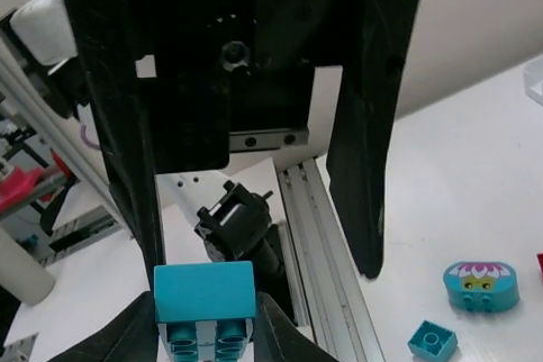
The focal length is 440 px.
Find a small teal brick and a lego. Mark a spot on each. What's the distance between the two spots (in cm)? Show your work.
Small teal brick: pixel (432, 343), depth ~ 42.6 cm
Lego: pixel (481, 287), depth ~ 41.6 cm
Gap across the image ~ 7.0 cm
Depth gap = 42.6 - 41.6 = 1.0 cm
Total distance = sqrt(gap across the image**2 + depth gap**2) = sqrt(7.0**2 + 1.0**2) = 7.1 cm
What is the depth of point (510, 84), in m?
0.637
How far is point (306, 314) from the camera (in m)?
0.545
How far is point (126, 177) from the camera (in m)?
0.159
